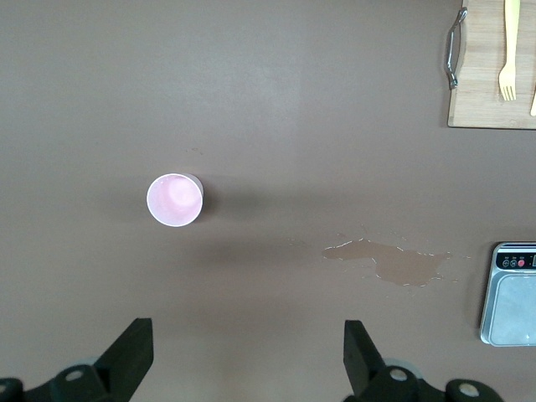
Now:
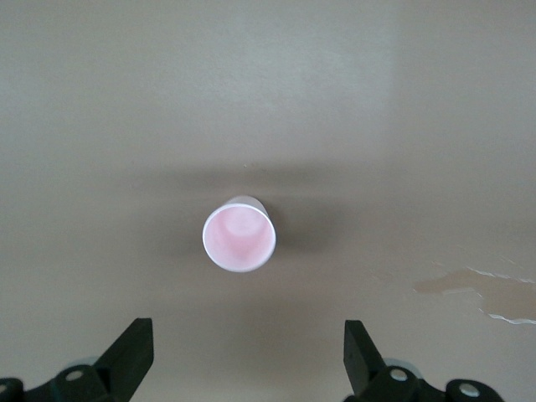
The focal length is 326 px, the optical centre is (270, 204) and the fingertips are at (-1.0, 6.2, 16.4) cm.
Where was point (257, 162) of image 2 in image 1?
[196, 148]
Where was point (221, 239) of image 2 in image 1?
[163, 203]
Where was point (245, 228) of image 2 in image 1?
[183, 195]
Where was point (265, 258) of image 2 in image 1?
[194, 215]
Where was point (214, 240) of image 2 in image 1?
[157, 203]
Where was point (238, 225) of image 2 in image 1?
[177, 193]
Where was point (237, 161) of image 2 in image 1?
[180, 146]
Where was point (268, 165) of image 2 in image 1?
[205, 150]
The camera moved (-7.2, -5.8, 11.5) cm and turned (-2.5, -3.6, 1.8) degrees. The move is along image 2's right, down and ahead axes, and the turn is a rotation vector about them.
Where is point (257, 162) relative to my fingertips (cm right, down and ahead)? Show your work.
In image 1: (196, 148)
Lens distortion: small
Without the rotation = (196, 148) rotated by (2.5, 3.6, -1.8) degrees = (215, 136)
Disparity in x = 215 - 257 = -42 px
Pixels from centre = 215 - 270 = -55 px
Depth = (focal length * move right - pixels from centre * move ahead) / disparity = (326 * (-7.2) - (-55) * 11.5) / (-42) = (-2347.2 - (-632.5)) / (-42) = -1714.7 / (-42) = 40.8 cm
Right of the camera = (x - centre x) * depth / focal length = (257 - 270) * 40.8 / 326 = -1.6 cm
Down from the camera = (y - centre y) * depth / focal length = (162 - 204) * 40.8 / 326 = -5.3 cm
Offset = (right, down, depth) - fingertips = (-1.6, -5.3, 40.8) - (-1.0, 6.2, 16.4) = (-0.6, -11.5, 24.4) cm
Between the fingers? no
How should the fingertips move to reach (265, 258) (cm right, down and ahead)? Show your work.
In image 1: (194, 215)
Lens distortion: small
Without the rotation = (194, 215) rotated by (2.5, 3.6, -1.8) degrees = (216, 203)
Disparity in y = 203 - 258 = -55 px
Pixels from centre = 203 - 204 = -1 px
Depth = (focal length * move down - pixels from centre * move ahead) / disparity = (326 * (-5.8) - (-1) * 11.5) / (-55) = (-1890.8 - (-11.5)) / (-55) = -1879.3 / (-55) = 34.2 cm
Right of the camera = (x - centre x) * depth / focal length = (265 - 270) * 34.2 / 326 = -0.5 cm
Down from the camera = (y - centre y) * depth / focal length = (258 - 204) * 34.2 / 326 = 5.7 cm
Offset = (right, down, depth) - fingertips = (-0.5, 5.7, 34.2) - (-1.0, 6.2, 16.4) = (0.5, -0.5, 17.8) cm
Between the fingers? no
